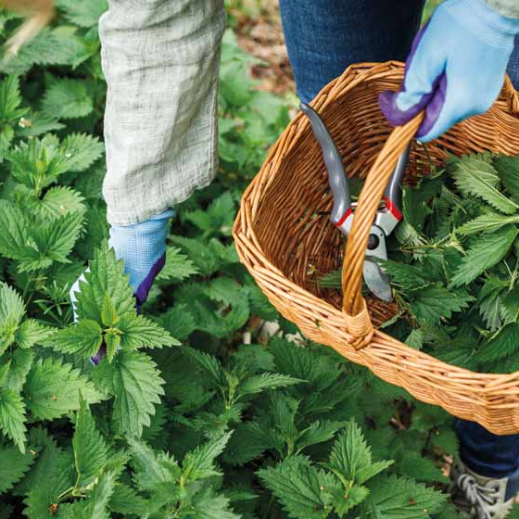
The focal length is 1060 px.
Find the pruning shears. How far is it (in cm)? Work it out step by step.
Position in the image: (347, 207)
Edges: (304, 103), (391, 299)
Size in the image = sqrt((391 - 304)^2 + (299 - 103)^2) = 214 px
Physical size ≈ 22.2 cm
Distance from the camera = focal length * physical size / size in the image = 1060 * 22.2 / 214 = 110.0 cm
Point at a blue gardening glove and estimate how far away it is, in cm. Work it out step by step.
Position in the image: (136, 258)
Edges: (92, 360), (168, 209)
Size in the image = sqrt((168 - 92)^2 + (360 - 209)^2) = 169 px
Physical size ≈ 17.2 cm
Distance from the camera = focal length * physical size / size in the image = 1060 * 17.2 / 169 = 107.9 cm
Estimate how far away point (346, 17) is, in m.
1.154
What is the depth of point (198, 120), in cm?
106.5
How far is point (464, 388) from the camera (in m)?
0.898
